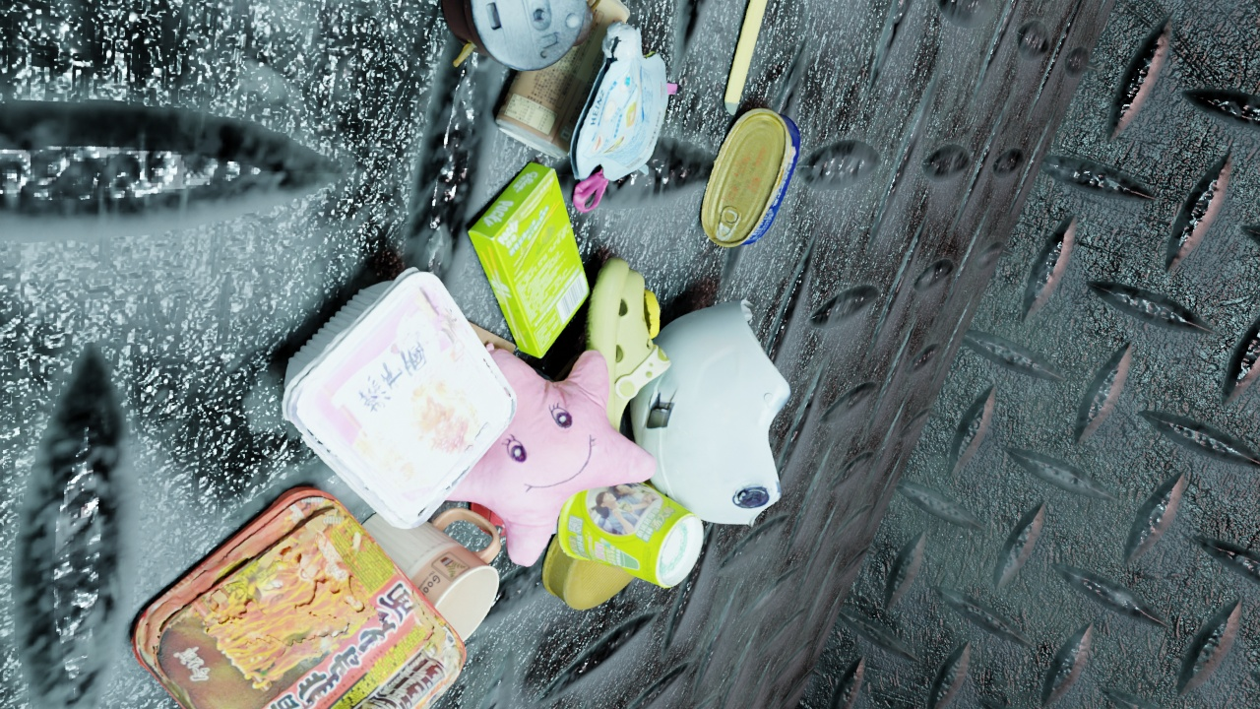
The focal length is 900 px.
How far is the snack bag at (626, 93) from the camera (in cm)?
67.3
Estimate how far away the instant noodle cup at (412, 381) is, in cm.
65.1
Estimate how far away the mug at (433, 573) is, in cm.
76.3
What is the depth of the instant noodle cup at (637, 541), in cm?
94.6
